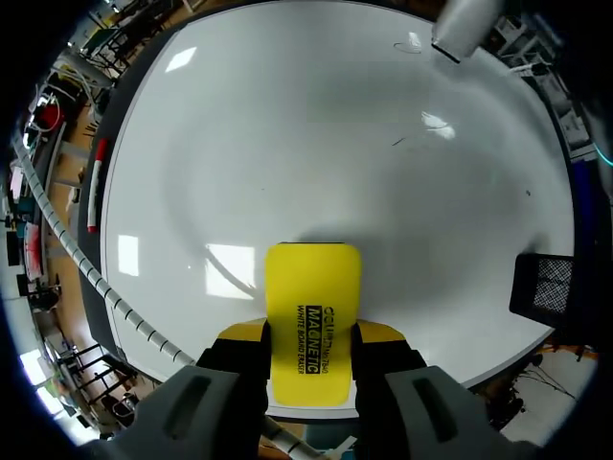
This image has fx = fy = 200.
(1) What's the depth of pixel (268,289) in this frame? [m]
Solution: 0.093 m
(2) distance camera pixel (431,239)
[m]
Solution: 0.147 m
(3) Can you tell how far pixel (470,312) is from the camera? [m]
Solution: 0.145 m
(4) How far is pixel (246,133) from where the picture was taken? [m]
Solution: 0.152 m
